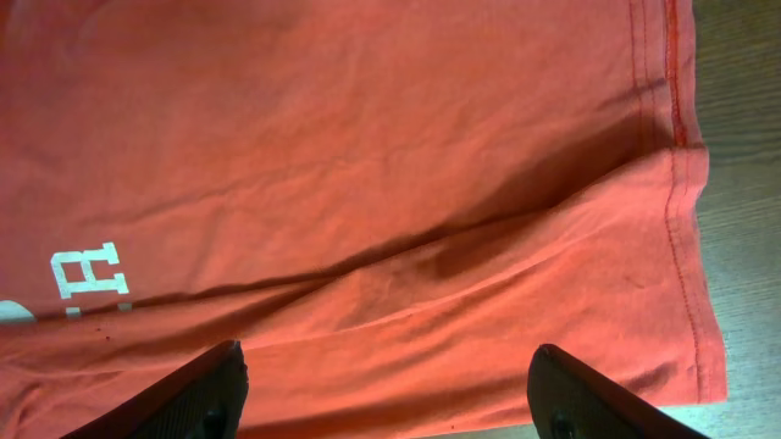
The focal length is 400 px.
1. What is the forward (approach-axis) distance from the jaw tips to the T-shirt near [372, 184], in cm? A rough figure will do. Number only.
16
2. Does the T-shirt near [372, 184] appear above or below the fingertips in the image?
above
